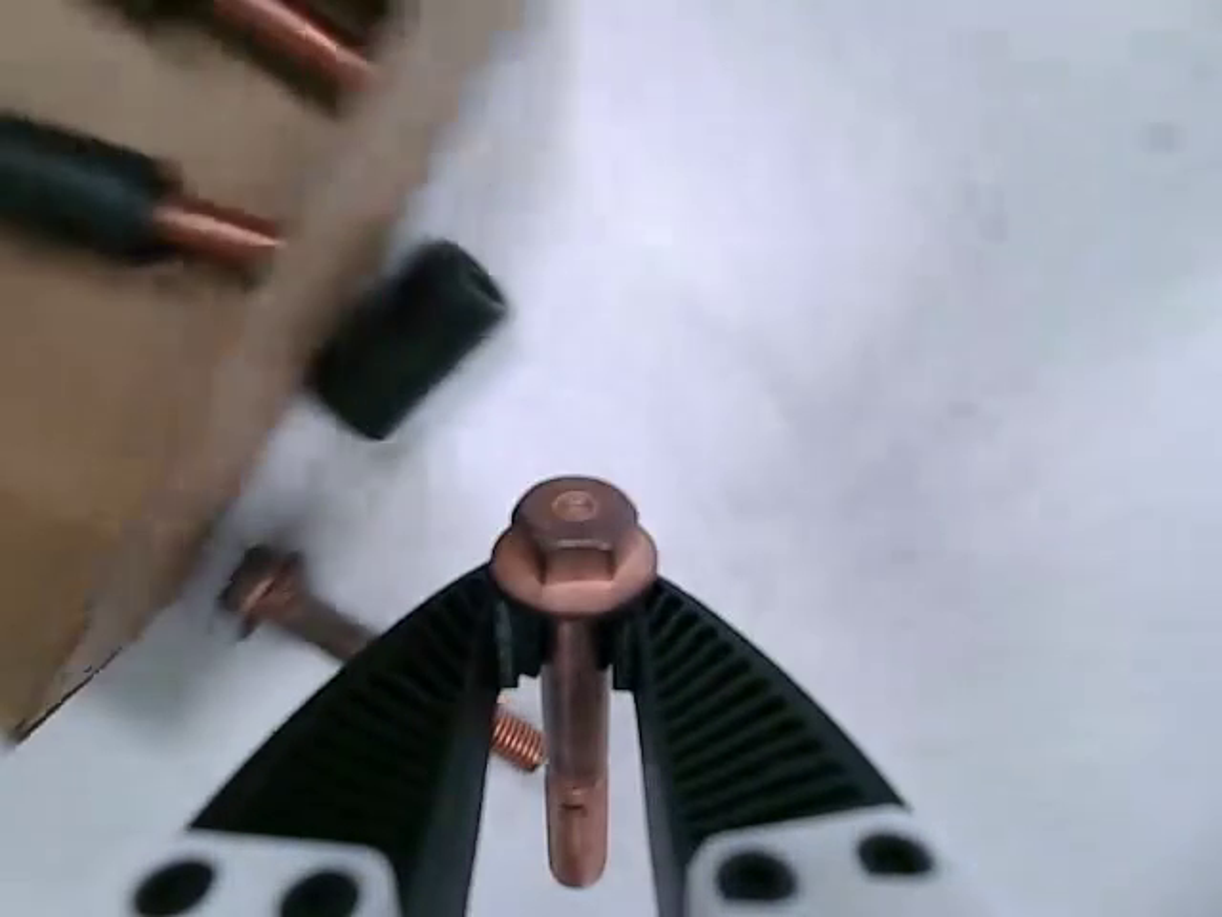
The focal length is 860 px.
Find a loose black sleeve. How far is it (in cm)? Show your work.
Pixel: (409, 337)
Opposite edges: (330, 412), (478, 264)
Size in the image = √((478 - 330)² + (412 - 264)²) = 209 px
Actual size ≈ 4.0 cm
Depth = focal length · actual size / size in the image = 860 · 4.0 / 209 = 16.5 cm
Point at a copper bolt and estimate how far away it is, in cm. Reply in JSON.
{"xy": [571, 650], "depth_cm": 11.6}
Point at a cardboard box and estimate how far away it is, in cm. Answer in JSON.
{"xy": [115, 381], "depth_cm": 17.4}
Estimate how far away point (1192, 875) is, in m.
0.195
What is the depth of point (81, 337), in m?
0.171
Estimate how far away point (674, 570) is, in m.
0.182
